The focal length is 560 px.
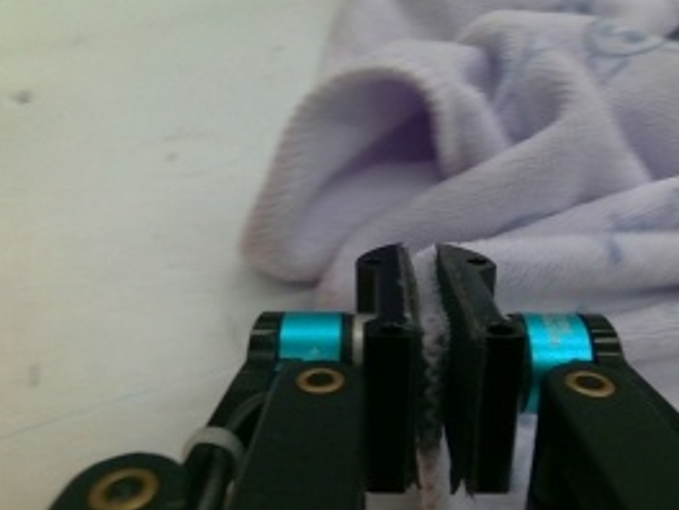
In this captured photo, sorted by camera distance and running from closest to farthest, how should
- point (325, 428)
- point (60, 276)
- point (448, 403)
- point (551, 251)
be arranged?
point (325, 428)
point (448, 403)
point (551, 251)
point (60, 276)

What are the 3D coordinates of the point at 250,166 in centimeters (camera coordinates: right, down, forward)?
(-2.5, -2.6, 16.4)

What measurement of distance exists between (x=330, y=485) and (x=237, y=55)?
175 millimetres

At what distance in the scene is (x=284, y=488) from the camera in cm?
5.3

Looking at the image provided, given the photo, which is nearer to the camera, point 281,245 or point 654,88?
point 281,245

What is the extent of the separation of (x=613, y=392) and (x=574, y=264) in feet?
0.157

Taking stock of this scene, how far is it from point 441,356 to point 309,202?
5.2 cm

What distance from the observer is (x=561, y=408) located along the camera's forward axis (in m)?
0.065

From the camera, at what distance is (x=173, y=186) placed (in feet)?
0.519

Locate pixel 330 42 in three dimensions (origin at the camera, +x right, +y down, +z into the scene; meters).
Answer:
(-0.003, -0.075, 0.201)

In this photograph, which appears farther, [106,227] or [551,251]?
[106,227]

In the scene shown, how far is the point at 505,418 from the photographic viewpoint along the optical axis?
2.96 inches

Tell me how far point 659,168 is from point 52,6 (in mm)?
218

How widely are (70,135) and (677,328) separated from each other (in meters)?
0.169

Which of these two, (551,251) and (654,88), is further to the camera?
(654,88)

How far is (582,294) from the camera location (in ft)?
0.370

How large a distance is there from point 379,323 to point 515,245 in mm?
47

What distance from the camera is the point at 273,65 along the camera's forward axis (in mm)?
194

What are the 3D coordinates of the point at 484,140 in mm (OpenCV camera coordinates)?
(34, -26, 128)

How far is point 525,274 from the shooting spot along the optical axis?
0.361ft

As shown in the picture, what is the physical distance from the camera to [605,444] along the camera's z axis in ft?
0.192

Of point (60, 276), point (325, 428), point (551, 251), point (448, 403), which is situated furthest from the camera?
point (60, 276)

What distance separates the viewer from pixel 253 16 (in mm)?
214
